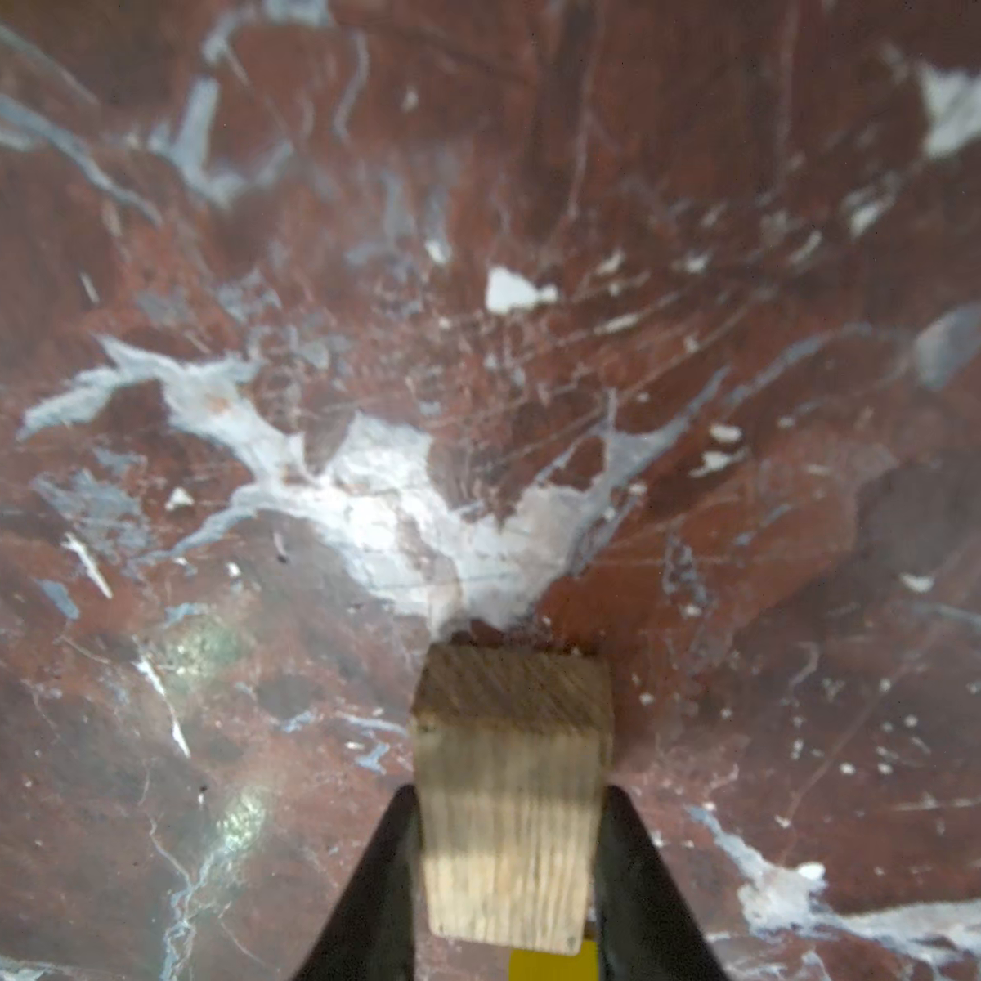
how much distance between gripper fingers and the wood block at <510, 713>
About 1.0 inches from the wood block at <510, 713>.
